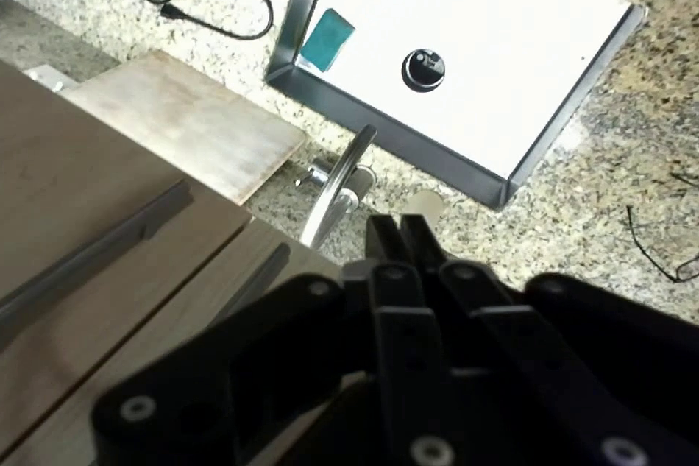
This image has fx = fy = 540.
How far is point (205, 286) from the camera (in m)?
0.39
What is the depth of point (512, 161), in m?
1.09
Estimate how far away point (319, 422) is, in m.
0.09
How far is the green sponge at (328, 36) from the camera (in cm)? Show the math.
Actual size ≈ 11.1 cm
Endpoints: (311, 63), (341, 17)
Size in the image = sqrt((341 - 311)^2 + (63 - 17)^2) = 55 px
Depth = focal length * actual size / size in the image = 540 * 11.1 / 55 = 109.0 cm
